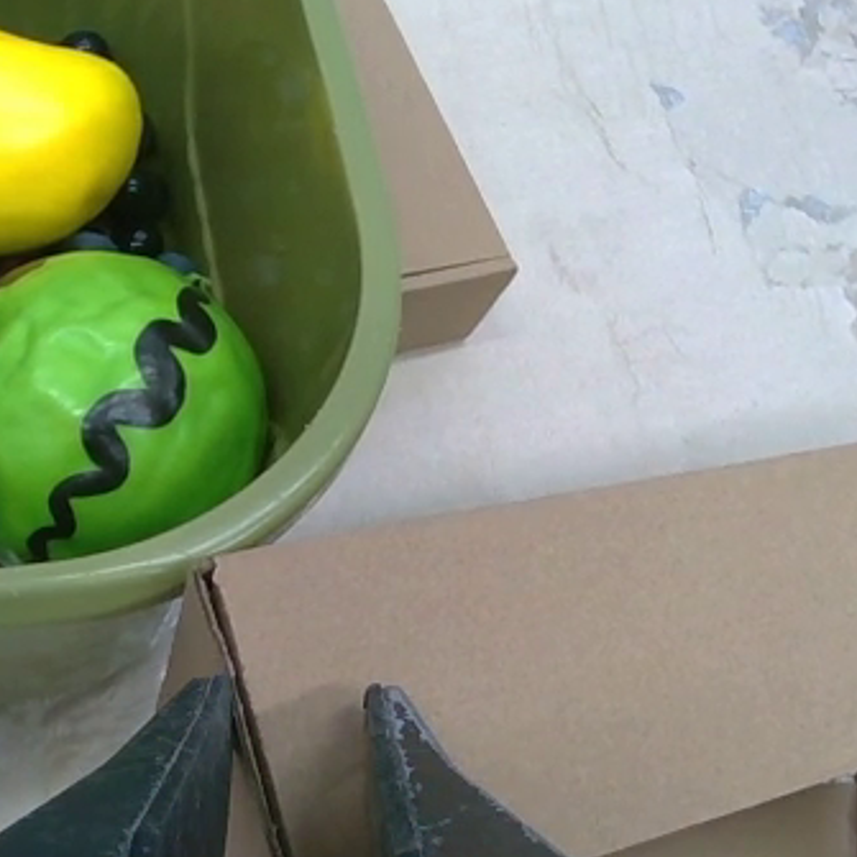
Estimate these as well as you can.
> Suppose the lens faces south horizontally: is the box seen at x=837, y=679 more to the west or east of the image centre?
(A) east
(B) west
(B)
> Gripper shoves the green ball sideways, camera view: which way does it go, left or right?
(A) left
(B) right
(A)
